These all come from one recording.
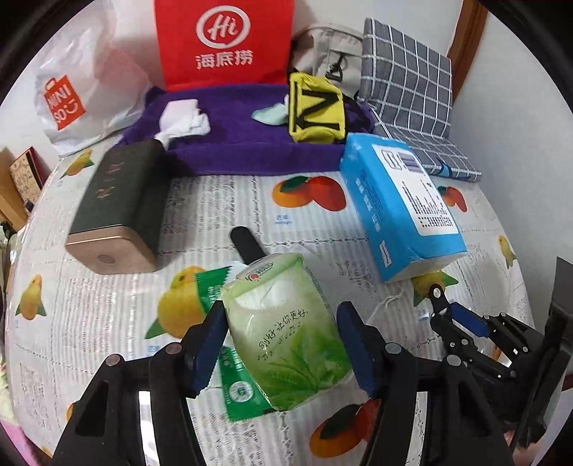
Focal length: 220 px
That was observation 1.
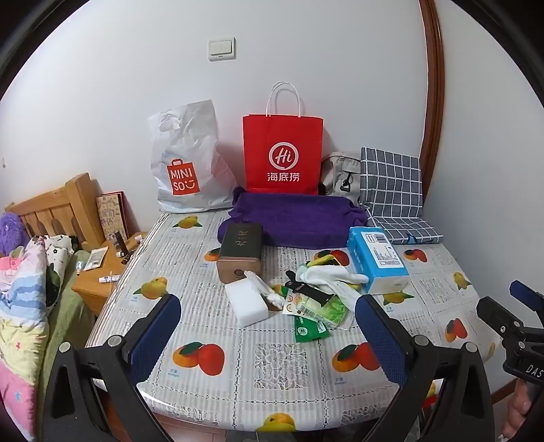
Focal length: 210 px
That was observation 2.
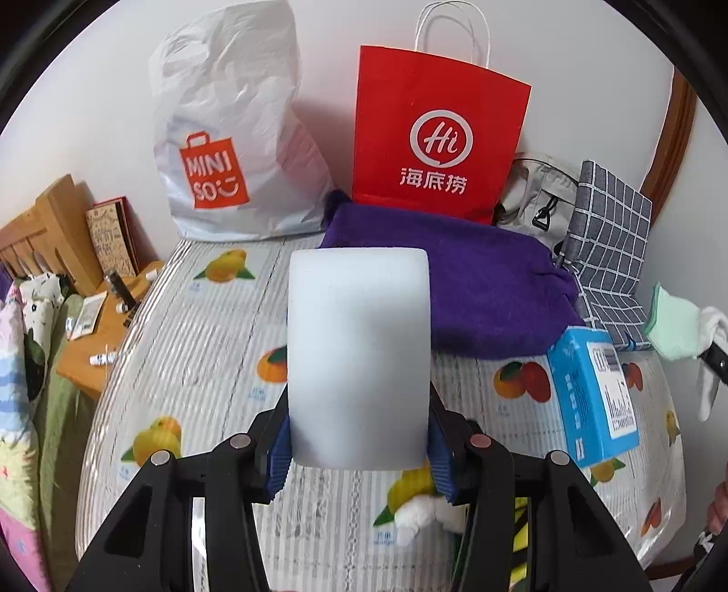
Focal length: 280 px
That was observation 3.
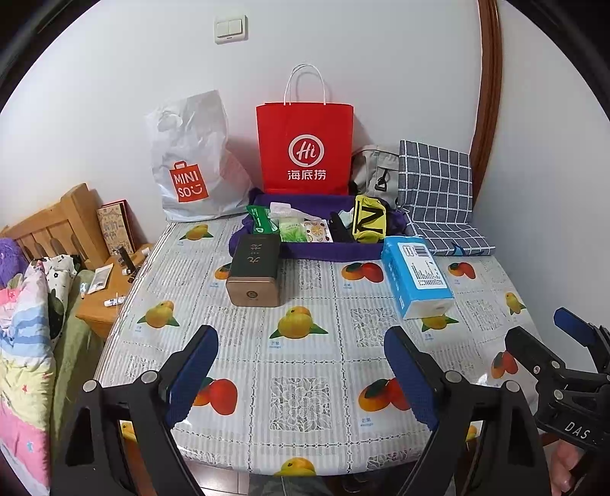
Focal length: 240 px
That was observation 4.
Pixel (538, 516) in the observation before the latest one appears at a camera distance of 5.0 cm.
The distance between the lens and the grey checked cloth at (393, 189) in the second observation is 56.1 cm.
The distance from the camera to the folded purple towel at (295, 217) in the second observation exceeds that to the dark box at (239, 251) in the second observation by 20.7 cm.
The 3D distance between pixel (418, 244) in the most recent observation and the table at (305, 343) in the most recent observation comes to 28.1 cm.
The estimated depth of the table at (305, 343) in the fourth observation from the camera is 33.3 cm.
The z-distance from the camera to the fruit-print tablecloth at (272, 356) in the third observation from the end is 27.5 cm.
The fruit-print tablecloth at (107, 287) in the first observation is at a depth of 16.1 cm.
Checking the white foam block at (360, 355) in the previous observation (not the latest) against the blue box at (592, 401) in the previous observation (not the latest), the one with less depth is the white foam block.
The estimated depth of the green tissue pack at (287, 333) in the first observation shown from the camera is 10.1 cm.
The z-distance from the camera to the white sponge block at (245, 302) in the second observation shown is 32.0 cm.
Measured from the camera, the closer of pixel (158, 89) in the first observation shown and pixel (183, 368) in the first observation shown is pixel (183, 368) in the first observation shown.
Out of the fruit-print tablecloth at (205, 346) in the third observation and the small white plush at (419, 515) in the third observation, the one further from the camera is the fruit-print tablecloth.
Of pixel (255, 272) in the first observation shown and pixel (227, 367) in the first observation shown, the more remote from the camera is pixel (227, 367) in the first observation shown.
